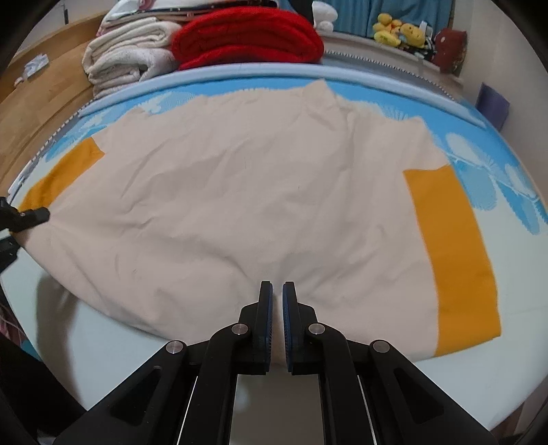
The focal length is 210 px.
Between the spot at pixel [311, 292] and the cream garment seen at [247, 205], how much farther out is the latter, in cm? No need to be exact. 3 centimeters
Check whether the distance from the camera to the spot at pixel [281, 264] exceeds 22 centimeters. Write 1 for yes and 0 for no. 0
What distance separates the spot at pixel [377, 242] from the camera, in cm? No need to be exact. 17 centimeters
Say the depth of the spot at pixel [290, 86]. (in cm) No need to be exact. 48 centimeters
From where this photo was taken, how far away is the spot at pixel [285, 192], in cm? No need to be exact. 19 centimeters
please estimate depth for the spot at pixel [389, 264]
(in cm) No need to be exact. 16 centimeters
